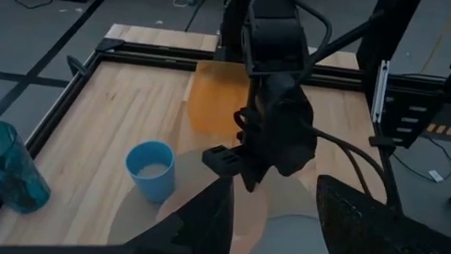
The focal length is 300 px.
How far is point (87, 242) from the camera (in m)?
0.497
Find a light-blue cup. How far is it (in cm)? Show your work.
Position in the image: (152, 153)
Opposite edges: (150, 140), (150, 200)
Size in pixels = 200 - 140 = 60 px
Actual size: about 10.6 cm
Distance = focal length * actual size / size in pixels = 300 * 10.6 / 60 = 53.0 cm
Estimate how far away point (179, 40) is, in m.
0.898
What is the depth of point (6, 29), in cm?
238.4
